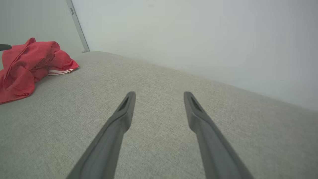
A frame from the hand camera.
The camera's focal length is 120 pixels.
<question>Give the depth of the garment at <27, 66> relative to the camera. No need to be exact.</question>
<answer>28 cm</answer>
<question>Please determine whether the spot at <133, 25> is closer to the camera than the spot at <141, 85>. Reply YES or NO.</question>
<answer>NO</answer>
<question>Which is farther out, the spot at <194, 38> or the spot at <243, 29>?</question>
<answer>the spot at <194, 38></answer>
